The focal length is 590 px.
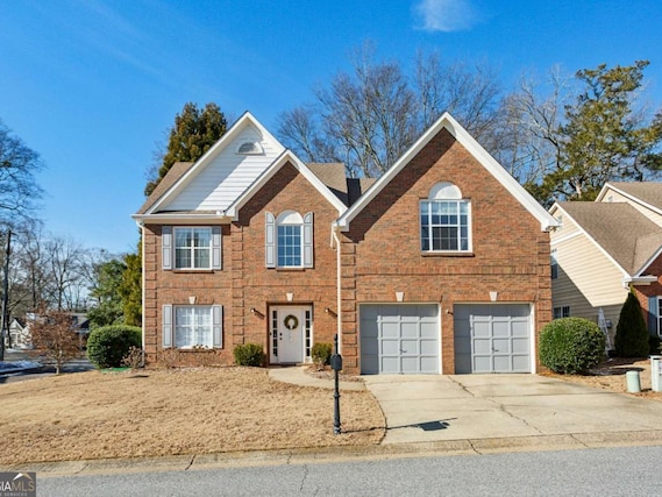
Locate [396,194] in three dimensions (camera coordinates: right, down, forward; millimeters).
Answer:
(1938, -1592, 17600)

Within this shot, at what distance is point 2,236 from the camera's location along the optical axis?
130ft

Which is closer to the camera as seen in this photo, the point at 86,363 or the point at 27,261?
the point at 86,363

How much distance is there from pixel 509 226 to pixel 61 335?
52.7 feet

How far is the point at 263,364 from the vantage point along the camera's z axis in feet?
65.9

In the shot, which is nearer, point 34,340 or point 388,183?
point 388,183

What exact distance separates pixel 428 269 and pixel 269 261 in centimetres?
587

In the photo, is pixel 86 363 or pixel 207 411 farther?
pixel 86 363

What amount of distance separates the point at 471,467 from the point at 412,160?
11.3 meters

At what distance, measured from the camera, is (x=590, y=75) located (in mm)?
40163

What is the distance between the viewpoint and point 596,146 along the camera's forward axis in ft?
123

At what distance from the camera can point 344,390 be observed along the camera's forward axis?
14.2m

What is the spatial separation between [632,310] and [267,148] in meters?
14.5

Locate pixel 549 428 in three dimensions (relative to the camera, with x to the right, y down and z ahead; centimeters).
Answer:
(364, 300, 983)

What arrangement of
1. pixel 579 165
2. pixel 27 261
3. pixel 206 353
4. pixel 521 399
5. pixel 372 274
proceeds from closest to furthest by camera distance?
pixel 521 399
pixel 372 274
pixel 206 353
pixel 579 165
pixel 27 261

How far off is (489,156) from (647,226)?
39.0ft

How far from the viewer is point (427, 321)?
17517 millimetres

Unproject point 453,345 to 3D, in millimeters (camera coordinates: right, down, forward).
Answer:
(3566, 2818, 17264)

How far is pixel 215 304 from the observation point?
20.9 m

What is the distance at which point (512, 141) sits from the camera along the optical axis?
128 feet

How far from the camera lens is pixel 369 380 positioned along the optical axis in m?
16.1

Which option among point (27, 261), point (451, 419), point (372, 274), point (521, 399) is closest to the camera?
point (451, 419)

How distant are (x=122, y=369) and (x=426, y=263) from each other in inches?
431
